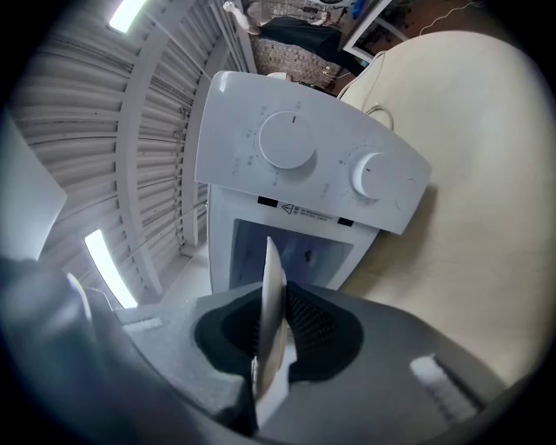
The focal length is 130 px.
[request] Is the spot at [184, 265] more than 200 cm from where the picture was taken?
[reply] Yes
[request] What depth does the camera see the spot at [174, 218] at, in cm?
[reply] Roughly 250 cm from the viewpoint.
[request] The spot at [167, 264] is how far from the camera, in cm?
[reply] Approximately 241 cm.
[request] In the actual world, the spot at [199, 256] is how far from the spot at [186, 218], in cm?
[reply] About 103 cm apart.
